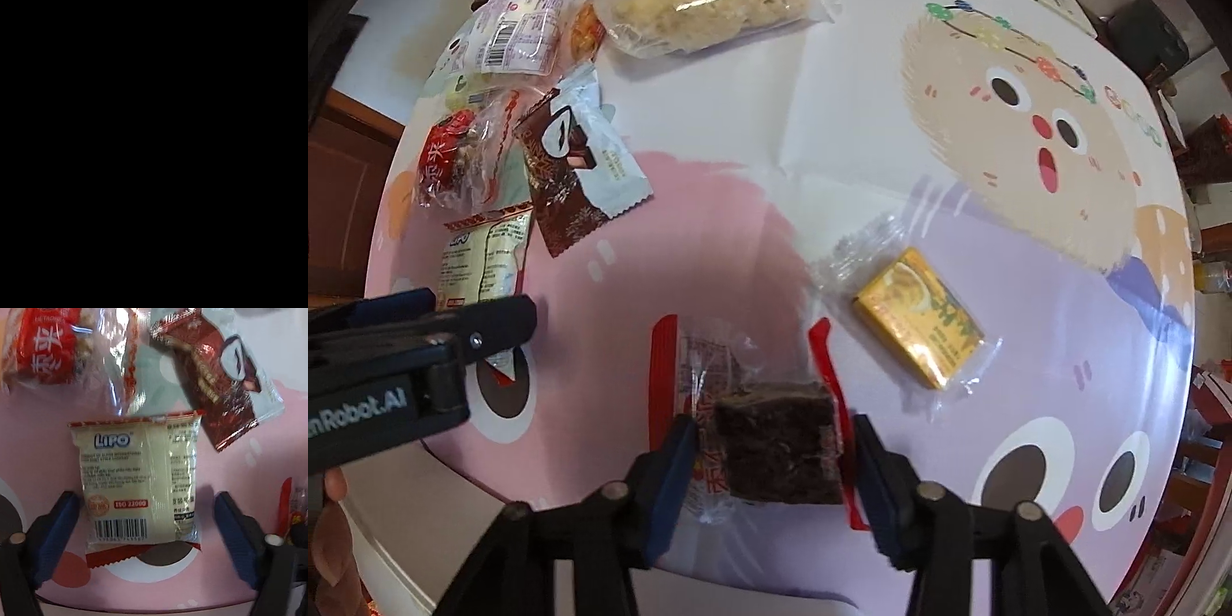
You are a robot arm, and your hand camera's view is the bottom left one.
[request] Quick check: the cream LIPO packet at (141, 478) wider than 20mm? (Y/N)
[reply] Y
